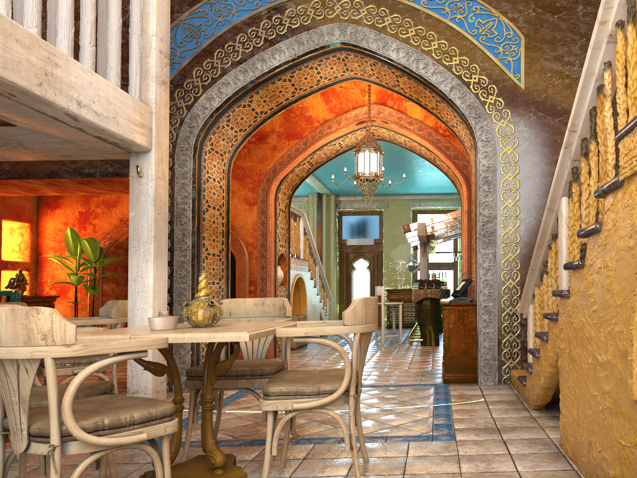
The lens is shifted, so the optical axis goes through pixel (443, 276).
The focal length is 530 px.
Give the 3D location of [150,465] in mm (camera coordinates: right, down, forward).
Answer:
(-2084, 1339, 3771)

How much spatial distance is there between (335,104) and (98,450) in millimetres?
8510

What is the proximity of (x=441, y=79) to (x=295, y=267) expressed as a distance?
6.09 metres

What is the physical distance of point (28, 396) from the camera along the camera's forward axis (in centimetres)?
225

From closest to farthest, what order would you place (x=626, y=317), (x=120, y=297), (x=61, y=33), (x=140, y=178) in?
(x=626, y=317) < (x=61, y=33) < (x=140, y=178) < (x=120, y=297)

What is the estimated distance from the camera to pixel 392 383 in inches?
274

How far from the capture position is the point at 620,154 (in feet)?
8.64

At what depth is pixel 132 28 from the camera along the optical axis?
4.42 metres

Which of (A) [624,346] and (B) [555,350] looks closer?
(A) [624,346]

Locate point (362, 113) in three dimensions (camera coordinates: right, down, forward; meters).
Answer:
(-1.61, -3.04, 9.86)

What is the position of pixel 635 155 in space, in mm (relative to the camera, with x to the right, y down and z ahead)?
(857, -557, 2427)

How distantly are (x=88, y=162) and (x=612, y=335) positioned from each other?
6954 millimetres

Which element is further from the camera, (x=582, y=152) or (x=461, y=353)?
(x=461, y=353)

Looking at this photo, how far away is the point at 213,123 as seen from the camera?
687 centimetres

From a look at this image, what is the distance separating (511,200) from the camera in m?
6.80

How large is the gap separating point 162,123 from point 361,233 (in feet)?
43.2

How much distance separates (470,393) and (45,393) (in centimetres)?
414

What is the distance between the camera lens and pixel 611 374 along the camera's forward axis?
2.83m

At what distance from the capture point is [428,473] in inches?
138

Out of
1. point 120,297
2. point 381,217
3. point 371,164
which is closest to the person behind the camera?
point 371,164

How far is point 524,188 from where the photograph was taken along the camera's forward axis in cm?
682

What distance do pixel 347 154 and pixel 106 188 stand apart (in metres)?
5.81

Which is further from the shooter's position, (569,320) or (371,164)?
(371,164)
